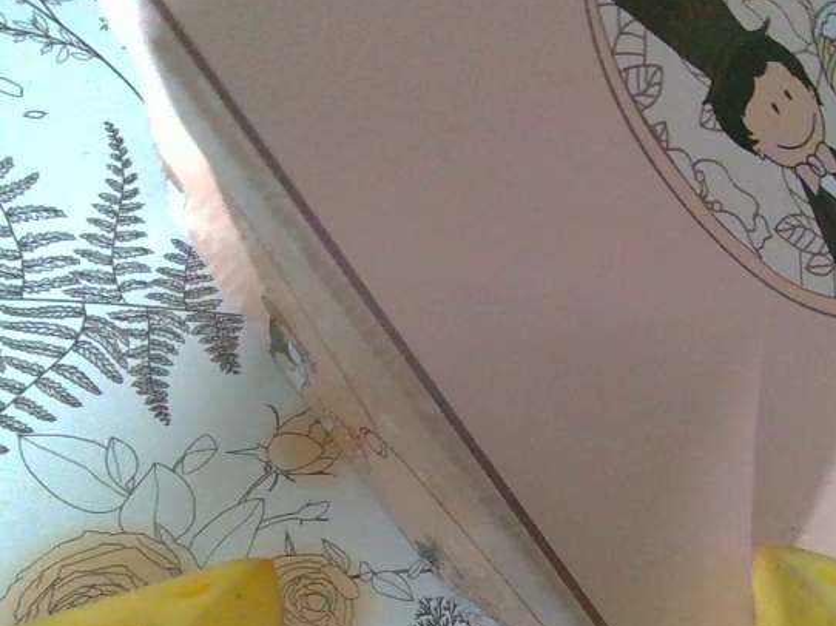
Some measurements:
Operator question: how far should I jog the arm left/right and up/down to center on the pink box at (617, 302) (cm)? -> 1.7cm right, 3.9cm up
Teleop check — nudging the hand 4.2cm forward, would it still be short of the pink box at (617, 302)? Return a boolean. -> false
